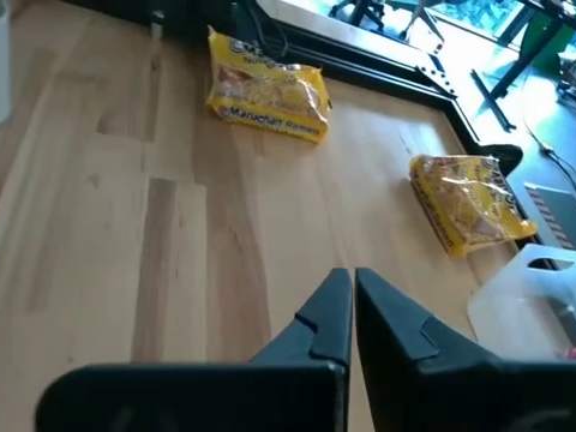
Relative to the camera, the surface at (544, 94) sits at a depth of 353 centimeters.
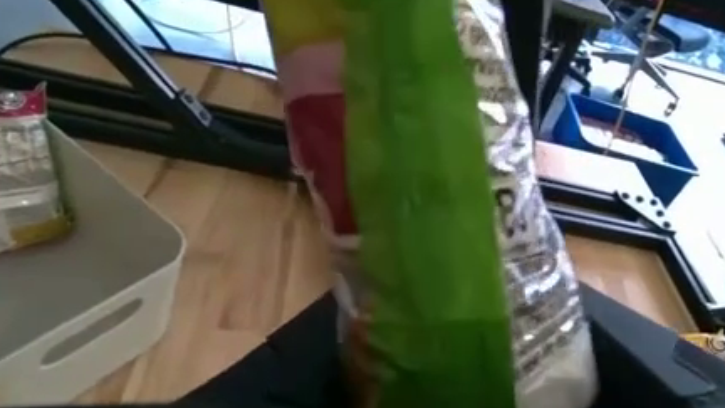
Relative to the camera, the surface at (403, 62) sits at a depth of 6 centimeters.
